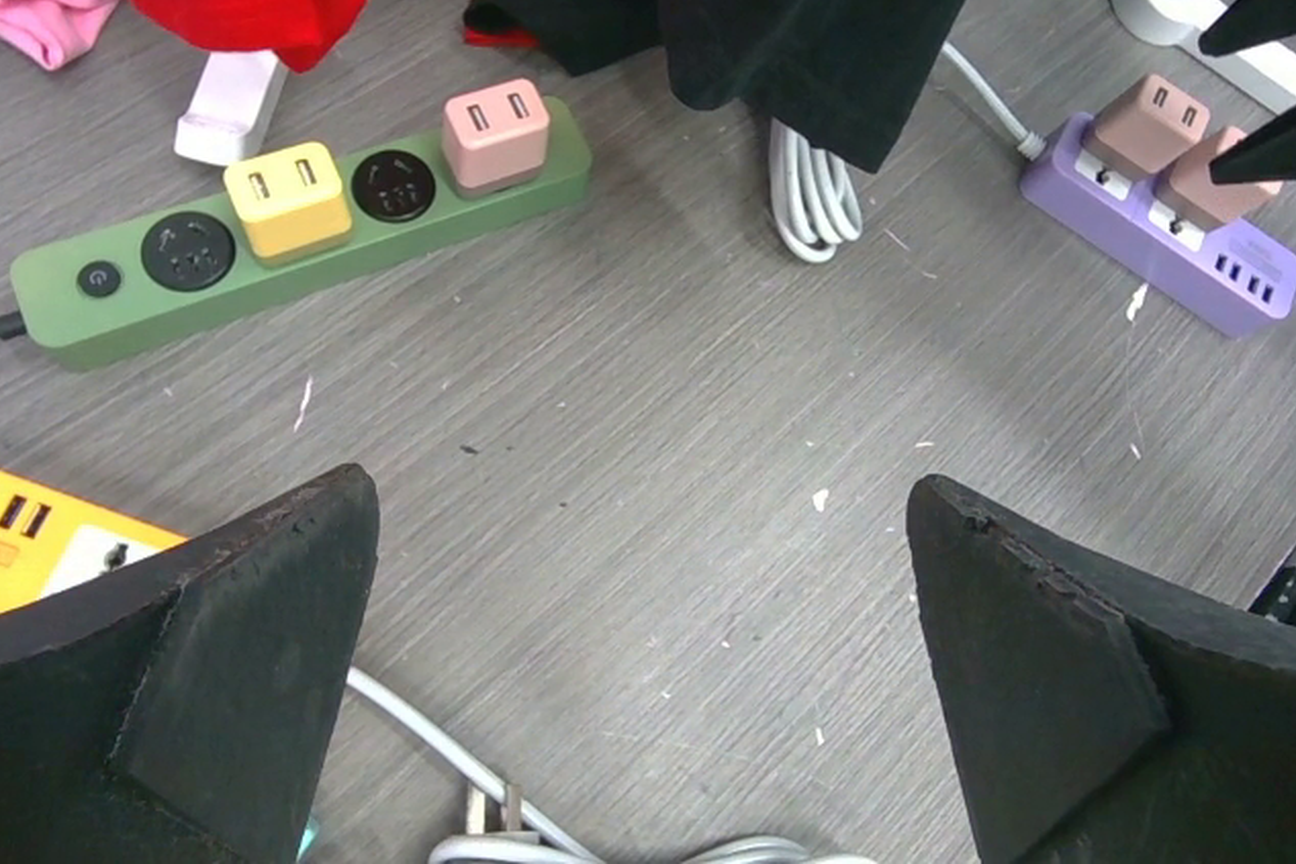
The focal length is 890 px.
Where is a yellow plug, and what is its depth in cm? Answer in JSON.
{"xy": [283, 184], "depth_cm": 33.3}
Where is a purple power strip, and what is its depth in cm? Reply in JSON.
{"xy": [1229, 276], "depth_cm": 48.1}
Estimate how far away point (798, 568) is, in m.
0.412
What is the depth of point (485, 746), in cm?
36.2
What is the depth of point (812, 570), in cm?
41.3
